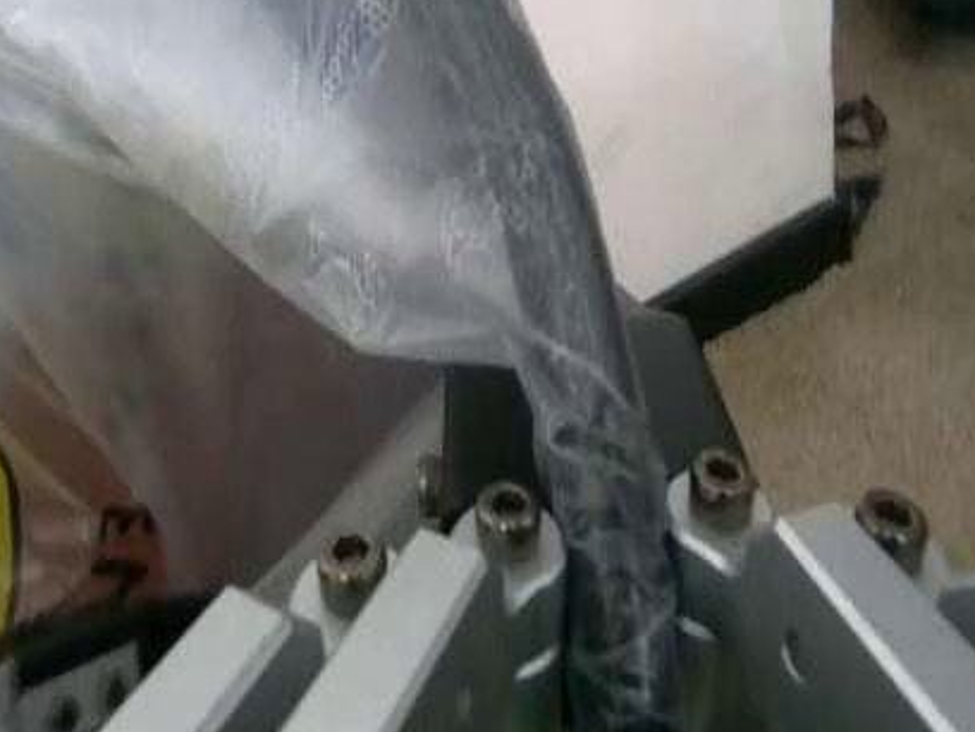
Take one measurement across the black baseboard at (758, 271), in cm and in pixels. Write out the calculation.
Physical size: about 4.7 cm
Edges: (745, 246), (775, 301)
Size in the image = sqrt((775 - 745)^2 + (301 - 246)^2) = 63 px
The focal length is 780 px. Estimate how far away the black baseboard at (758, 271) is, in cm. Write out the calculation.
Distance from the camera = focal length * physical size / size in the image = 780 * 4.7 / 63 = 58.2 cm
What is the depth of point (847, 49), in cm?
76.2
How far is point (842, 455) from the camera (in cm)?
51.5
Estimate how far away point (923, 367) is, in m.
0.535
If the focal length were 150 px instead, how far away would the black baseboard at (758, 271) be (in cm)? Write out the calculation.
Distance from the camera = focal length * physical size / size in the image = 150 * 4.7 / 63 = 11.2 cm
